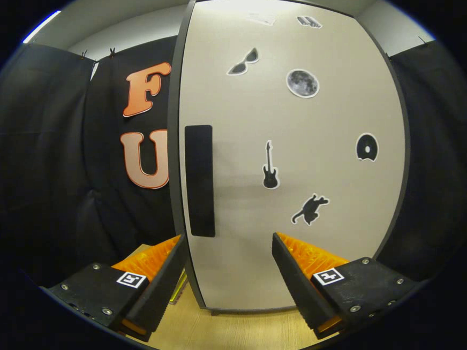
Which way should the gripper drift, right or left, to steer clear of the disc? Answer: Left
Which of the long black handle or the cat would come nearer the other if slid leftward in the camera's view? Answer: The cat
Viewed from the camera, which direction does the moon move if it trades places with the long black handle: left or right? Answer: Left
Would you need to add to the cat's x-coordinate to reach the centre's x? Answer: No
